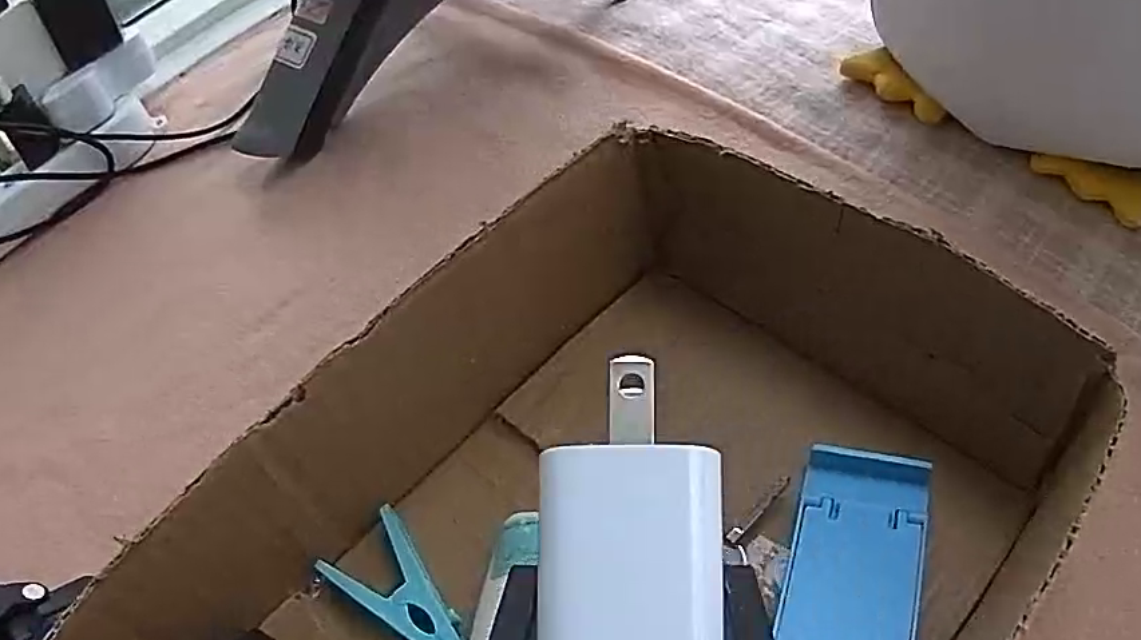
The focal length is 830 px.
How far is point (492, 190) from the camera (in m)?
0.330
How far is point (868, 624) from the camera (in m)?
0.198
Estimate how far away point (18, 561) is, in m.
0.257
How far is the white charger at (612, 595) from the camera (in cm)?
10.4
